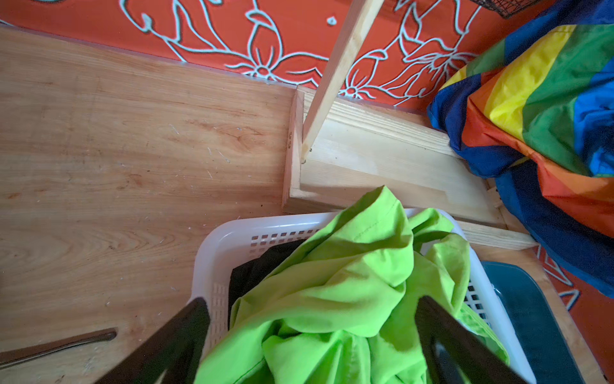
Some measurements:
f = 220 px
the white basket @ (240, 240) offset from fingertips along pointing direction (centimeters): 10.9
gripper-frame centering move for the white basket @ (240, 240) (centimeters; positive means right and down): -7.2, 5.7
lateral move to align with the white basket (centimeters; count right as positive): -7.2
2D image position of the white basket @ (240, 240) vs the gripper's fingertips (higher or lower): higher
